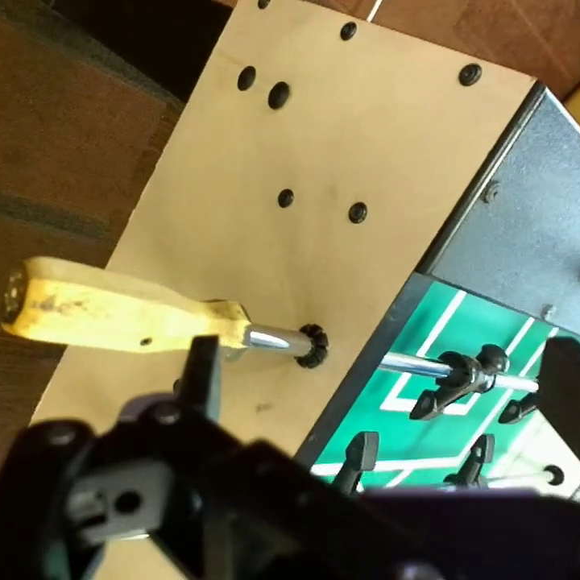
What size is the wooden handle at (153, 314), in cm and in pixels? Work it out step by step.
Physical span ≈ 12.4 cm
Opposite edges: (6, 293), (247, 328)
Span in pixels = √((247 − 6)² + (328 − 293)²) = 244 px
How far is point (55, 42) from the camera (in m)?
1.056
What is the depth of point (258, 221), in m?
0.445
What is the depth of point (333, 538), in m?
0.076
